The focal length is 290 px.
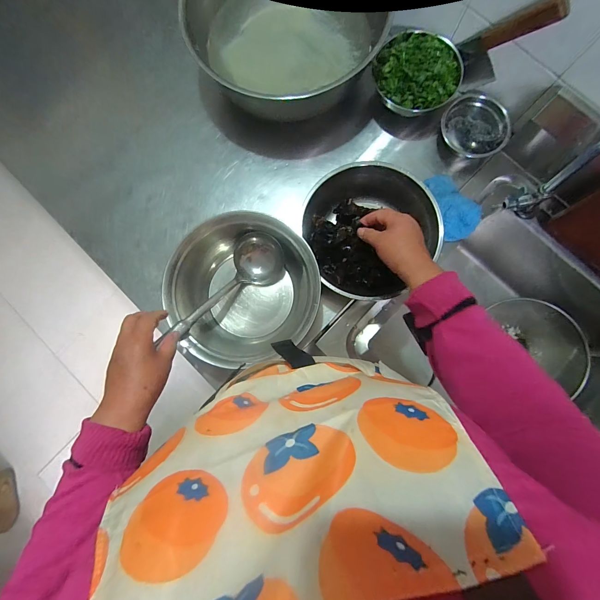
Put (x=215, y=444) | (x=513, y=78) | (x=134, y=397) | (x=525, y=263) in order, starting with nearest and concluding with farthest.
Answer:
1. (x=215, y=444)
2. (x=134, y=397)
3. (x=513, y=78)
4. (x=525, y=263)

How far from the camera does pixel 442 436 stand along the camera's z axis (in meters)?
0.205

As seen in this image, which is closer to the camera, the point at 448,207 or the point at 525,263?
the point at 448,207

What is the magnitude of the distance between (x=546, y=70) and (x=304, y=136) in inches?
17.73

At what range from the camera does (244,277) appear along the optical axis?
58.6cm

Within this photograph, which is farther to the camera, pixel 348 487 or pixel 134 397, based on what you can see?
pixel 134 397

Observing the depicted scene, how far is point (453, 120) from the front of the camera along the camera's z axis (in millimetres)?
583

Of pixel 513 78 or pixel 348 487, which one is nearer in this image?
pixel 348 487

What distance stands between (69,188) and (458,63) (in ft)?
2.714

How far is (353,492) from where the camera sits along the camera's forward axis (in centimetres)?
16.8

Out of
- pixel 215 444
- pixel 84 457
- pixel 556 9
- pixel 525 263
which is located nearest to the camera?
pixel 215 444

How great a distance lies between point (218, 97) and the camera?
2.087 feet

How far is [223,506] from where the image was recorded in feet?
0.610

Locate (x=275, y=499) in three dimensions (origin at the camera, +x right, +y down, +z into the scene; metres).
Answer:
(-0.015, 0.123, 0.182)

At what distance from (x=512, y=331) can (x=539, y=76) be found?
0.555 metres

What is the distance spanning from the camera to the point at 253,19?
1.958 feet

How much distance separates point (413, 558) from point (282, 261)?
473 mm

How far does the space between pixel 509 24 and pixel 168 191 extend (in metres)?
0.678

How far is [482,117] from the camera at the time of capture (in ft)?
1.816

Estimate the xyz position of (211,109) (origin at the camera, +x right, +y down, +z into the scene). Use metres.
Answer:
(-0.192, -0.415, 0.641)

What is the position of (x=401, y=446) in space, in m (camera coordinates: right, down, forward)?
(0.068, 0.099, 0.198)

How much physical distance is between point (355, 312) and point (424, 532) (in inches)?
17.74

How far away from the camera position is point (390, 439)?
0.666 feet
